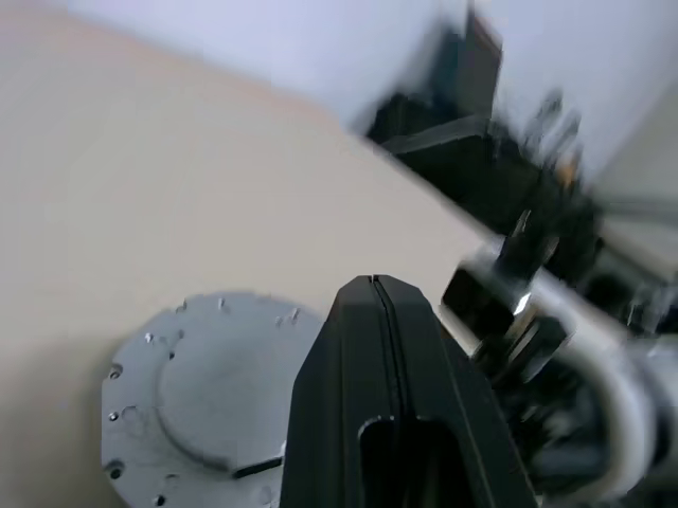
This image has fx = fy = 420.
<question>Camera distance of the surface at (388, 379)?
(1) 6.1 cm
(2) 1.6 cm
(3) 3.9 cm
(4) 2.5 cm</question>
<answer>(1)</answer>
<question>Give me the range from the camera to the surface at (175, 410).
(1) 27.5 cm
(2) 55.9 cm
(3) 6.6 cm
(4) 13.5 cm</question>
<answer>(4)</answer>
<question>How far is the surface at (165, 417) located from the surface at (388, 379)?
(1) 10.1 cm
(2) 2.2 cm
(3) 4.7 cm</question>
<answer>(1)</answer>
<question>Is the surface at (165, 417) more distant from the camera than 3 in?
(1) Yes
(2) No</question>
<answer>(1)</answer>
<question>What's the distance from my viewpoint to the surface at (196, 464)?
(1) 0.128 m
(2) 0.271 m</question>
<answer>(1)</answer>
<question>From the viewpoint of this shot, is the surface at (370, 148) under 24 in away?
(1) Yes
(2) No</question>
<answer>(2)</answer>
